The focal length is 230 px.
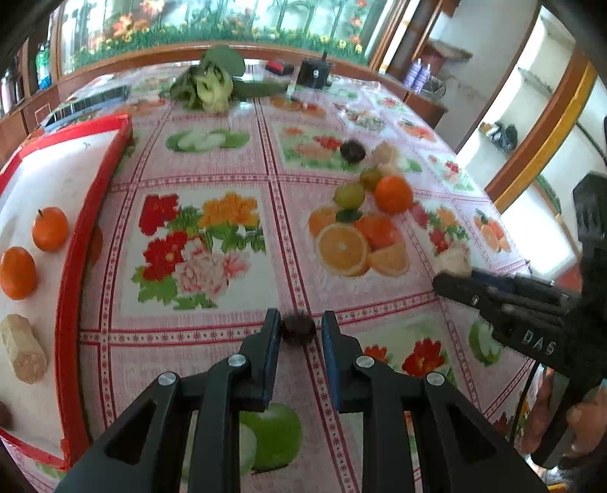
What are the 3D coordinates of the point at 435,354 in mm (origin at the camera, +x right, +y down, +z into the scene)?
(99, 72, 141)

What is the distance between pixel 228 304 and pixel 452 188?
33.4 centimetres

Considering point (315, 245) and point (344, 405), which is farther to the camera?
point (315, 245)

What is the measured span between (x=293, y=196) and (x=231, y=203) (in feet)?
0.164

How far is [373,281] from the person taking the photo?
0.161 metres

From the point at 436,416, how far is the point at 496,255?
0.291 m

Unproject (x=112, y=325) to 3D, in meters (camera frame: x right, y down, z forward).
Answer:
(-0.108, 0.040, 0.097)

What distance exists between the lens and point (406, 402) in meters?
0.063

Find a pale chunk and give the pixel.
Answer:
[23,354]

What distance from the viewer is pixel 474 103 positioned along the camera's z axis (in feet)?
2.957

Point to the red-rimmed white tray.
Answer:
(79, 273)

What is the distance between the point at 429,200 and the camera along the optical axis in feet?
0.808

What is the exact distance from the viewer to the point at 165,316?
0.111 m

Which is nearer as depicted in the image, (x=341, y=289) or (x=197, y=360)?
(x=197, y=360)

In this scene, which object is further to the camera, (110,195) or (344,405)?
(110,195)

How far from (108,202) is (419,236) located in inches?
10.93

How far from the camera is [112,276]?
0.365 ft

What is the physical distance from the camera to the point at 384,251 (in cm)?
18.0

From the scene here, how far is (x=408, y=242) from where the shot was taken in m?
0.195

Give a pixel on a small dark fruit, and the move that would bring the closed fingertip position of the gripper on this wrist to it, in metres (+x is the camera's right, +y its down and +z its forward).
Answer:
(298, 330), offset (-0.001, 0.004, -0.010)

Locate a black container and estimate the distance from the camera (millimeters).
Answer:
(315, 72), 348 millimeters
